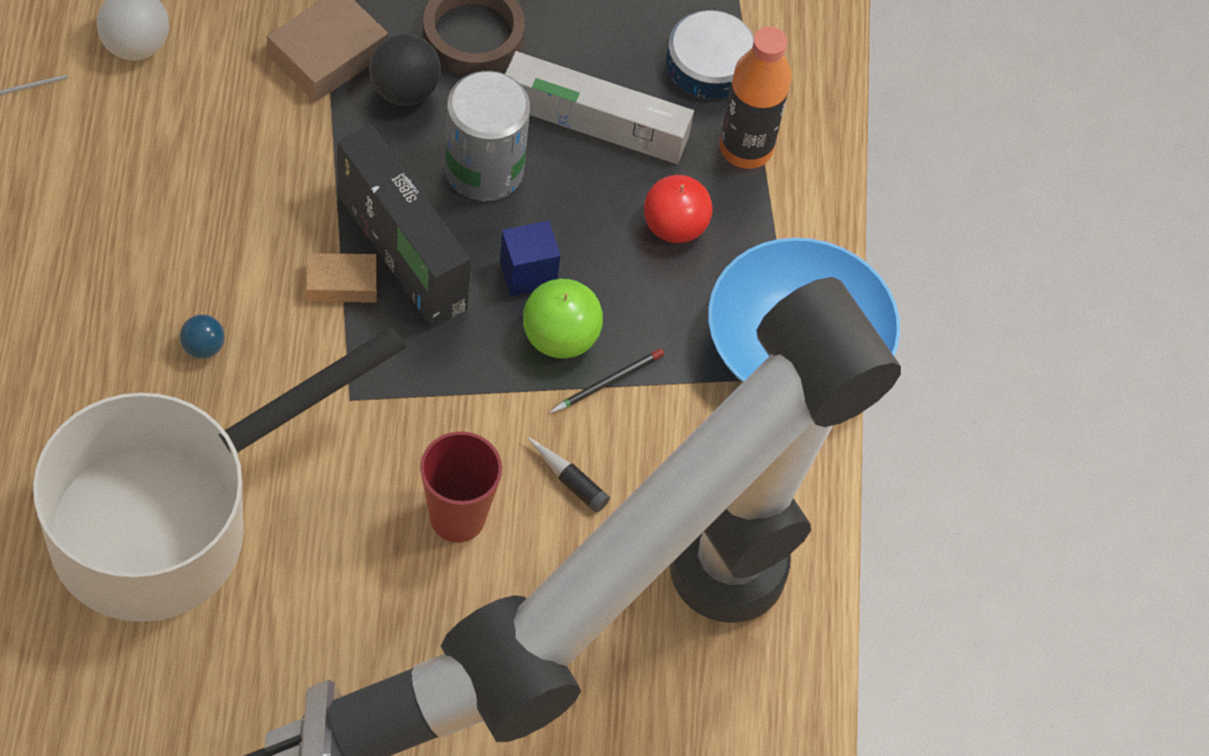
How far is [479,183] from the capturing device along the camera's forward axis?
2.443 meters

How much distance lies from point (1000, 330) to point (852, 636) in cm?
94.7

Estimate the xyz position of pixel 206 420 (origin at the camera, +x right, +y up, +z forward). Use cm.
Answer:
(-33.4, -3.6, 224.0)

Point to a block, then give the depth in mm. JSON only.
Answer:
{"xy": [529, 257], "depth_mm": 2383}

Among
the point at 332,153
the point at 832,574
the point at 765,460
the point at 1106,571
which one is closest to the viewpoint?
the point at 765,460

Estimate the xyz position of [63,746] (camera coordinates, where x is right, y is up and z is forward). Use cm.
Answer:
(-44.3, -30.1, 218.4)

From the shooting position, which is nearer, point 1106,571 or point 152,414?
point 152,414

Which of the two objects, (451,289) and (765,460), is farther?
(451,289)

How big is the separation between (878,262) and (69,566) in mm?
1297

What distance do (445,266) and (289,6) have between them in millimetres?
386

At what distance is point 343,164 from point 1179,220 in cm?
126.6

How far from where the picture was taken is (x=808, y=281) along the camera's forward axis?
2.439m

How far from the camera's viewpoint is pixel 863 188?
99.01 inches

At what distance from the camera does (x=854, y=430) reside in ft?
7.832

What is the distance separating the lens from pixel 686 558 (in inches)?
89.49

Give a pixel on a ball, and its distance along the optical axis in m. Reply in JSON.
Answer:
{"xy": [132, 27], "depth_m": 2.466}

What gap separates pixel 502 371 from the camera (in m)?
2.386

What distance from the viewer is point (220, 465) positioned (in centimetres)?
228.4

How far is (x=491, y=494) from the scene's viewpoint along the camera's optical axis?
87.68 inches
